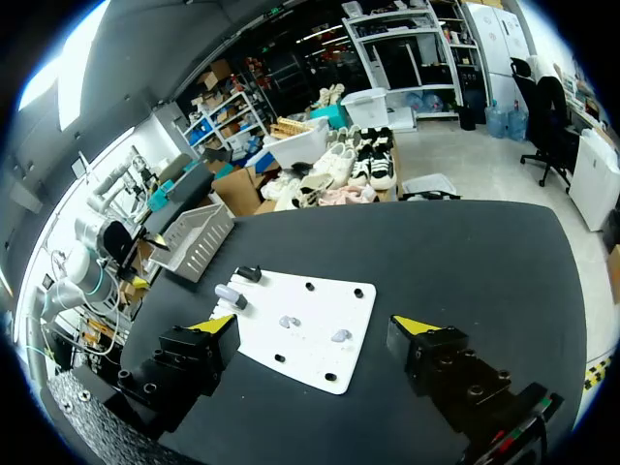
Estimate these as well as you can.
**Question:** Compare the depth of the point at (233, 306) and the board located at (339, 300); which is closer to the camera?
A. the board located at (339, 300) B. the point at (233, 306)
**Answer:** A.

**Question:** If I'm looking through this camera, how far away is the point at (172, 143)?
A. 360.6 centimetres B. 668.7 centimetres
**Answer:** A.

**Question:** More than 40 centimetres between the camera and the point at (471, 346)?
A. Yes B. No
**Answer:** B.

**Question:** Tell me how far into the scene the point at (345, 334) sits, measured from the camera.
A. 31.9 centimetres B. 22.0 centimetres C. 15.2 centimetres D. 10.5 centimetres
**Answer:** B.

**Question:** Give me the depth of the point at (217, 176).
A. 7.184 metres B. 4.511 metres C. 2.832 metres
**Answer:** C.

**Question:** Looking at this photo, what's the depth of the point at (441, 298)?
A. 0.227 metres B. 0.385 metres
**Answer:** A.

